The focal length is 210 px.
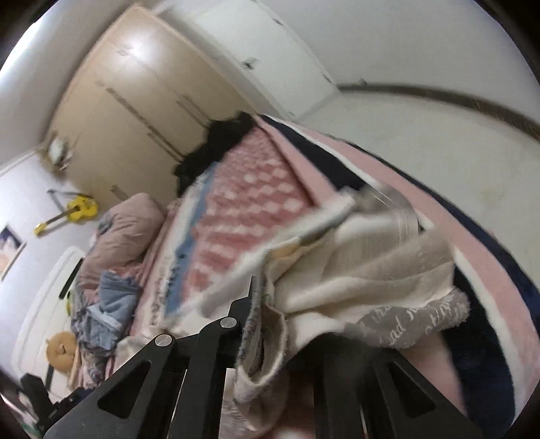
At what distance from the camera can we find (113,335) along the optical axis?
1.401 feet

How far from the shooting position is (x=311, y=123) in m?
2.059

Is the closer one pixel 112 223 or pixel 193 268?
pixel 193 268

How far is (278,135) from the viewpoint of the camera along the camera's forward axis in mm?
545

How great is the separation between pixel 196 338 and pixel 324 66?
2899 millimetres

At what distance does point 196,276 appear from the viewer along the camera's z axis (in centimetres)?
33.8

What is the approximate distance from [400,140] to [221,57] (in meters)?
2.140

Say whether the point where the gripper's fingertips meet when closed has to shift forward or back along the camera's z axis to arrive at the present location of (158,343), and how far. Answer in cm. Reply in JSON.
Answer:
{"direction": "back", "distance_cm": 6.7}

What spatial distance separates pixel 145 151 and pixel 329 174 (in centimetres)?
213.4

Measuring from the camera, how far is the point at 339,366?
5.6cm

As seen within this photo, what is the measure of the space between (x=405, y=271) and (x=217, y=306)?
0.195 meters

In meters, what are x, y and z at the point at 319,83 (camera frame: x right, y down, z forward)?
(0.683, -1.852, 2.099)

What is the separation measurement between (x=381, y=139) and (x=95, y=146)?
2673mm

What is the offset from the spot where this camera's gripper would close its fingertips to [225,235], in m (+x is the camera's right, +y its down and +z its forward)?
(-0.070, -0.026, 0.227)

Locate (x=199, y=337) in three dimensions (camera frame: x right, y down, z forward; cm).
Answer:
(-2.5, 4.1, 7.0)

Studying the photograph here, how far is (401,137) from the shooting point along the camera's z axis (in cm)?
95.2

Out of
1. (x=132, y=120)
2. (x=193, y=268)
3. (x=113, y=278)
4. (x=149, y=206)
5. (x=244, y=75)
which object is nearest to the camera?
(x=193, y=268)

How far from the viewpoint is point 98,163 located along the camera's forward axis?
5.544 feet

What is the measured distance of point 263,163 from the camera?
0.450 metres

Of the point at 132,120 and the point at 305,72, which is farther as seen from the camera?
the point at 305,72

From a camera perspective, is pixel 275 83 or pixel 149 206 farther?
pixel 275 83

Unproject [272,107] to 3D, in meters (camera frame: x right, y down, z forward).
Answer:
(0.085, -1.494, 2.242)

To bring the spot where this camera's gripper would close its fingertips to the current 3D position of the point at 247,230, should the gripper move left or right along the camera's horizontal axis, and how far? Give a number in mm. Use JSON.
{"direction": "left", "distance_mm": 28}

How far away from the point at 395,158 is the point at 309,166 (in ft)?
3.025

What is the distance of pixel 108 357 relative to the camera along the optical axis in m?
0.472

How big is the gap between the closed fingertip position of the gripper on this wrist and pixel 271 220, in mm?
151

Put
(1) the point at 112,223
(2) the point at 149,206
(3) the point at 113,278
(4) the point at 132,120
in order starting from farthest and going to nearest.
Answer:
1. (4) the point at 132,120
2. (2) the point at 149,206
3. (1) the point at 112,223
4. (3) the point at 113,278
